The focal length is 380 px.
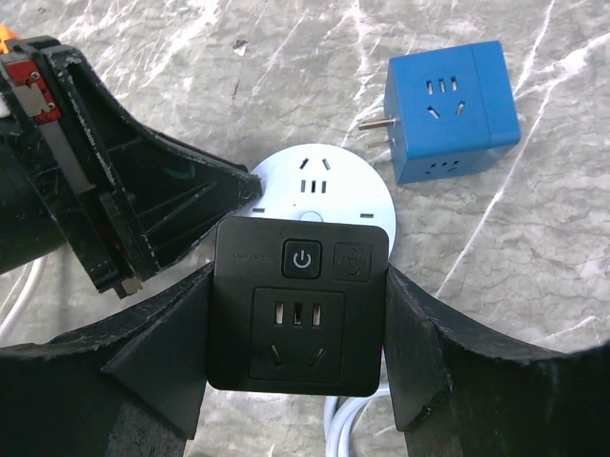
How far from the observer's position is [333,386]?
0.123 metres

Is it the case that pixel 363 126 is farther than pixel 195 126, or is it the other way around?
pixel 195 126

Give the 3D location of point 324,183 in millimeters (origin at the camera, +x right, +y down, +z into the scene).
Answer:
(8, -26, 228)

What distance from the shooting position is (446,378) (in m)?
0.070

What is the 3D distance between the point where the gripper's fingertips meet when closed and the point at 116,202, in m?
0.079

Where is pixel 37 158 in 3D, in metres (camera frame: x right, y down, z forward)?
(-0.093, -0.023, 0.126)

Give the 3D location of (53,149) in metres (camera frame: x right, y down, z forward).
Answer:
(-0.092, -0.028, 0.132)

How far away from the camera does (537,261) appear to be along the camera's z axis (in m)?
0.233

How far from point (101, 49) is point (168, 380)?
29.9 centimetres

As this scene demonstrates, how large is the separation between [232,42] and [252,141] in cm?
8.2

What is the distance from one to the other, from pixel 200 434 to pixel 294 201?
164 millimetres

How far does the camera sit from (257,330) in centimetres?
12.4

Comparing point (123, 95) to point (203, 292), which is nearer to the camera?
point (203, 292)

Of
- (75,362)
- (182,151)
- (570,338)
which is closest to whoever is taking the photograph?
(75,362)

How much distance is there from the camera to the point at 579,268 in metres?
0.230

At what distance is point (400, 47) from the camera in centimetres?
26.5

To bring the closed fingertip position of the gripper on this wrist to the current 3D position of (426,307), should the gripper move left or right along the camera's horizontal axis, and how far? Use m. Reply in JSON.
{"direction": "right", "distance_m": 0.035}

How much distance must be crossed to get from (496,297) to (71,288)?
292 mm

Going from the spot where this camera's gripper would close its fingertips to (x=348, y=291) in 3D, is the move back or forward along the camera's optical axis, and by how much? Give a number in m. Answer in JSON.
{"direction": "back", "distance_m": 0.023}

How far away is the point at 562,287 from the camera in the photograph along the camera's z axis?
22.9 cm

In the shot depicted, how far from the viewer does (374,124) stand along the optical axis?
0.250 meters

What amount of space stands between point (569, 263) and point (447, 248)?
0.244ft

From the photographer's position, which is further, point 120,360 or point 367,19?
point 367,19

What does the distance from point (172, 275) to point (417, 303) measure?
203mm

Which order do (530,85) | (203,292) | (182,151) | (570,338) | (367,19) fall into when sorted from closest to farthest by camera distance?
(203,292) → (182,151) → (570,338) → (530,85) → (367,19)

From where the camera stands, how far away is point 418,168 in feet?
0.707

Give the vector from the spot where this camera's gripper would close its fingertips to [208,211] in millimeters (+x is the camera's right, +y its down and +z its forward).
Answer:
(-51, -26, 53)
